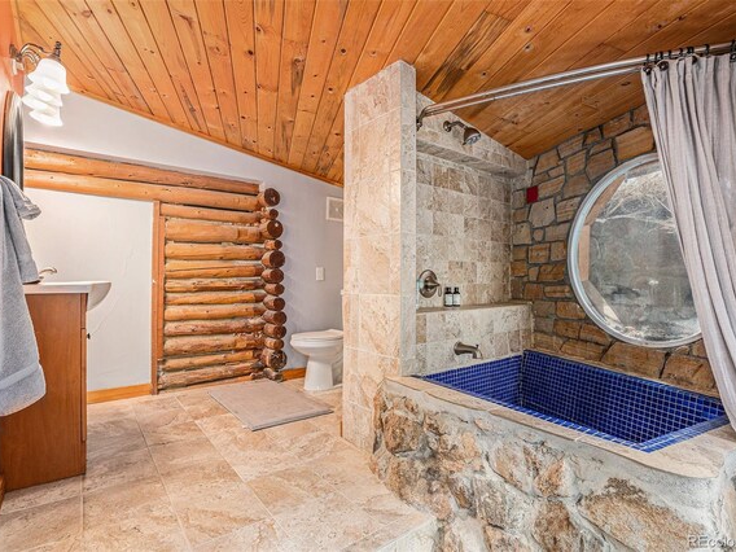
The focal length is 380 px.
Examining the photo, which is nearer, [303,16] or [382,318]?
[303,16]

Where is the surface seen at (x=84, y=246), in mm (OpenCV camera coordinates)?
(-2389, -246, 3153)

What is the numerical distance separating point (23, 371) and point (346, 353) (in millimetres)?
1610

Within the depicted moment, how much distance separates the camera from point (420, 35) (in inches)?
74.8

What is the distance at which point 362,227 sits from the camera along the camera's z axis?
2385mm

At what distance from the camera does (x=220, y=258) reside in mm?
3756

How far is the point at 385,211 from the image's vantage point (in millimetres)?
2225

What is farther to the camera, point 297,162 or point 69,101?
point 297,162

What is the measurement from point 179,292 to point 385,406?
8.08ft

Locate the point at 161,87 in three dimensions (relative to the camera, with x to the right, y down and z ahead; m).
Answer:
(-1.49, -1.35, 2.70)

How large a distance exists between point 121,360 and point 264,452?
186cm

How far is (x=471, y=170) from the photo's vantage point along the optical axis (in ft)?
9.54

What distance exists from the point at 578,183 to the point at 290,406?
2743 millimetres

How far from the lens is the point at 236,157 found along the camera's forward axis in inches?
147

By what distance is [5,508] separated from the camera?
174 cm

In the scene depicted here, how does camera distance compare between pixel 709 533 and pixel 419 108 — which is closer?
pixel 709 533

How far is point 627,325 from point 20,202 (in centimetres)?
322

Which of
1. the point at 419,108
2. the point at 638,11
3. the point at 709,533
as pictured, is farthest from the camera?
the point at 419,108

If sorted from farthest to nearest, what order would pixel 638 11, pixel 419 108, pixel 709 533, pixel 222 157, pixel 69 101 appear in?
1. pixel 222 157
2. pixel 69 101
3. pixel 419 108
4. pixel 638 11
5. pixel 709 533

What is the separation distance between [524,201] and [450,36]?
63.8 inches

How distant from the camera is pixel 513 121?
2569 mm

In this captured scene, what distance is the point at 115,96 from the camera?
9.76 ft

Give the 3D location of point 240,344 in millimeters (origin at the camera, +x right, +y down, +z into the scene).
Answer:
(-1295, 688, 3832)
